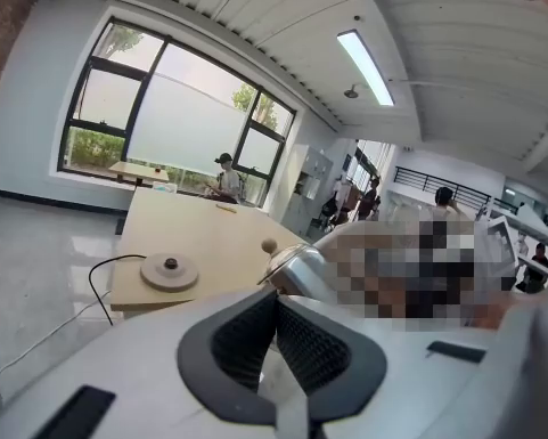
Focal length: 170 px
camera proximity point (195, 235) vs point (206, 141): point (195, 235)
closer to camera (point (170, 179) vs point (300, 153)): point (170, 179)
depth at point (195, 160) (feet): 8.3
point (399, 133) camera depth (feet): 8.7
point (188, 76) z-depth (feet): 6.2
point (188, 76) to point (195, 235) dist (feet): 8.6
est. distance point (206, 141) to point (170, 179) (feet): 2.7
